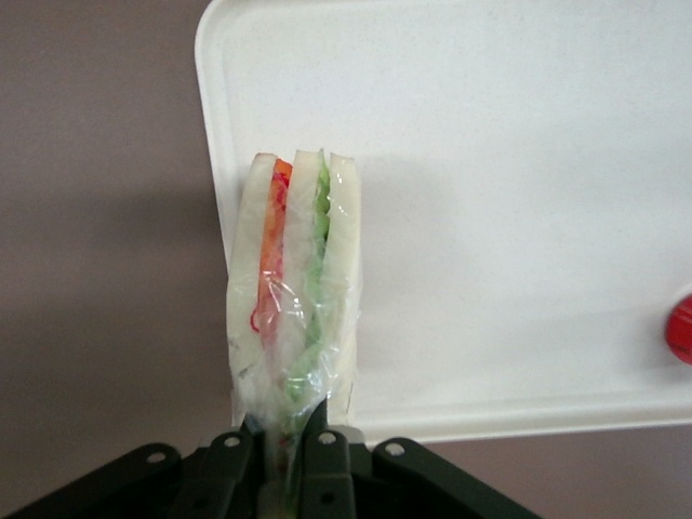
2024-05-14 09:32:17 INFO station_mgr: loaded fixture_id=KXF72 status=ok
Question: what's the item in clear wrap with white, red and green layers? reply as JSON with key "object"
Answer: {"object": "sandwich"}

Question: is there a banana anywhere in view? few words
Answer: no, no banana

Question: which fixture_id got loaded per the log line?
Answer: The loaded fixture_id is KXF72.

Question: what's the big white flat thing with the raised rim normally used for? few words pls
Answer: carrying or holding items

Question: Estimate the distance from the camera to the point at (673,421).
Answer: 29.1 centimeters

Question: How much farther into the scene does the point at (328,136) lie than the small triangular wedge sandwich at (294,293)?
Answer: 10.7 centimeters

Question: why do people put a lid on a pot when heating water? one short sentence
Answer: A lid traps heat so the water boils faster.

